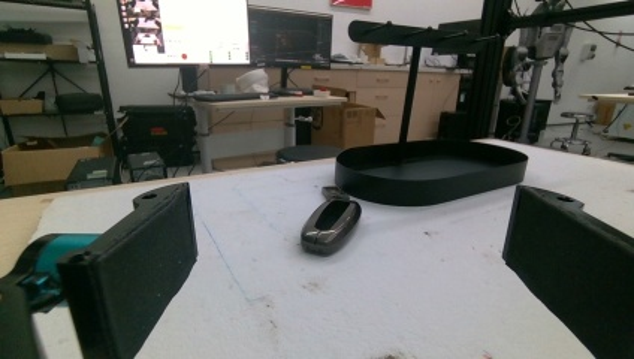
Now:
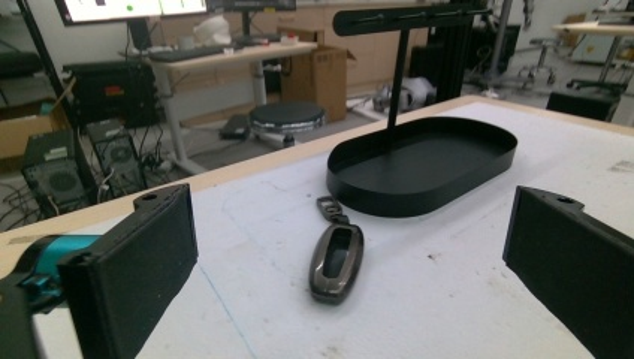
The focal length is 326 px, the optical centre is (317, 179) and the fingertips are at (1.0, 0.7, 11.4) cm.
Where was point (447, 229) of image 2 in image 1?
[448, 217]
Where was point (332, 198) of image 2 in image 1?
[338, 188]
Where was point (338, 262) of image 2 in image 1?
[332, 221]
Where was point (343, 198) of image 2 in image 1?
[348, 188]
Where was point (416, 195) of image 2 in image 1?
[417, 183]
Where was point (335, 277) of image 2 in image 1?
[327, 229]
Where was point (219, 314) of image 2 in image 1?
[210, 252]
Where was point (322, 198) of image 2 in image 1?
[328, 186]
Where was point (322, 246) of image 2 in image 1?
[318, 210]
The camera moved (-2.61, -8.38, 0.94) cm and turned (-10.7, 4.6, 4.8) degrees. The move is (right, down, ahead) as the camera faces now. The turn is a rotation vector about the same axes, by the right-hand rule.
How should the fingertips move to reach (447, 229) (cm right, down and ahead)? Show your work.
In image 1: (448, 217)
Lens distortion: small
Corrected for the turn = (448, 217) rotated by (10.7, -4.6, -4.8) degrees = (418, 146)
Parallax in y = 146 − 229 = -83 px
Pixels from centre = 146 − 179 = -33 px
Depth = (focal length × move down − pixels from centre × move ahead) / parallax = (326 × (-8.38) − (-33) × 0.94) / (-83) = (-2731.88 − (-31.02)) / (-83) = -2700.86 / (-83) = 32.5 cm
Right of the camera = (x − centre x) × depth / focal length = (447 − 317) × 32.5 / 326 = 13.0 cm
Down from the camera = (y − centre y) × depth / focal length = (229 − 179) × 32.5 / 326 = 5.0 cm
Offset = (right, down, depth) − fingertips = (13.0, 5.0, 32.5) − (1.0, 0.7, 11.4) = (12.0, 4.3, 21.1) cm
Would closing now pinch that exact spot? no
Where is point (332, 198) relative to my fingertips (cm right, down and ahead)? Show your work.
In image 1: (338, 188)
Lens distortion: small
Corrected for the turn = (338, 188) rotated by (10.7, -4.6, -4.8) degrees = (310, 126)
Parallax in y = 126 − 198 = -72 px
Pixels from centre = 126 − 179 = -53 px
Depth = (focal length × move down − pixels from centre × move ahead) / parallax = (326 × (-8.38) − (-53) × 0.94) / (-72) = (-2731.88 − (-49.82)) / (-72) = -2682.06 / (-72) = 37.3 cm
Right of the camera = (x − centre x) × depth / focal length = (332 − 317) × 37.3 / 326 = 1.7 cm
Down from the camera = (y − centre y) × depth / focal length = (198 − 179) × 37.3 / 326 = 2.2 cm
Offset = (right, down, depth) − fingertips = (1.7, 2.2, 37.3) − (1.0, 0.7, 11.4) = (0.7, 1.5, 25.9) cm
Would closing now pinch that exact spot? no
